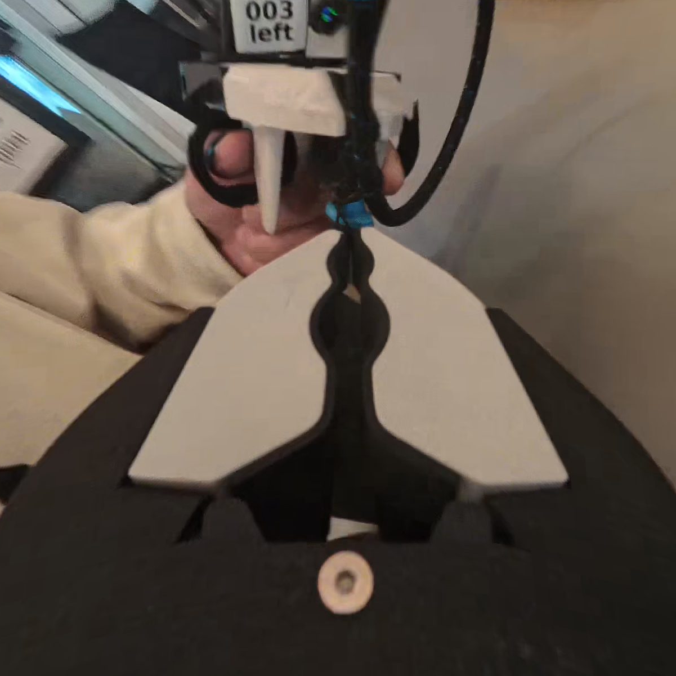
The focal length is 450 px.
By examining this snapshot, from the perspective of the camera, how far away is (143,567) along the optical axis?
0.183 ft

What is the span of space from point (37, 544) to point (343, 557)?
38 millimetres

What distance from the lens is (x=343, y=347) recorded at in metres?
0.261

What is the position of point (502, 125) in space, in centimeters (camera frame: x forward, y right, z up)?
(26.7, 10.5, 13.7)

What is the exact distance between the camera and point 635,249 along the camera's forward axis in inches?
6.79

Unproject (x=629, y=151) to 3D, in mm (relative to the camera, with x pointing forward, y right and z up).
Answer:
(194, 135, 87)

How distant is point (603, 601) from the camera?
0.052 m

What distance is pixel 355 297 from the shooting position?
27.9 centimetres

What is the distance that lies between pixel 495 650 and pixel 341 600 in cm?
1.7

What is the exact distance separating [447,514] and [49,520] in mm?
51

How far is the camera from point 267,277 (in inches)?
4.06

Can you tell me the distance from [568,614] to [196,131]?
17.7cm

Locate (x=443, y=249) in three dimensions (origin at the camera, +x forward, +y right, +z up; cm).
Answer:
(25.0, 6.0, 5.3)

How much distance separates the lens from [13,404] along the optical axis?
267 mm

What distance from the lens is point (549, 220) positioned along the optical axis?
207mm

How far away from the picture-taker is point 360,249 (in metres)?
0.114
